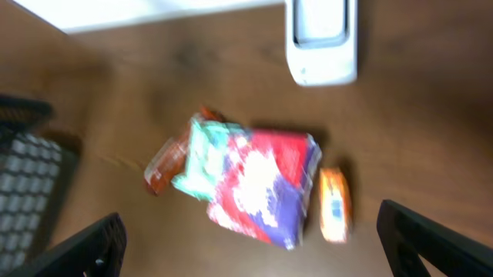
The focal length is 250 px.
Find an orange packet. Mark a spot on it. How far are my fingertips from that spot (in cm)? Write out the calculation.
Where the fingertips would meet: at (243, 229), depth ≈ 9.5 cm
Orange packet: at (334, 189), depth ≈ 28.1 cm
Forward = object depth - fingertip depth = 28.1 - 9.5 = 18.6 cm
Right of the fingertips ≈ 10.2 cm
Down from the fingertips ≈ 2.4 cm
Straight-line distance = sqrt(forward^2 + right^2 + down^2) = sqrt(18.6^2 + 10.2^2 + 2.4^2) = 21.3 cm
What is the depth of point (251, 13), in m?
0.477
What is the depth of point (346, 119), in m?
0.350
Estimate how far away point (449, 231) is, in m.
0.068
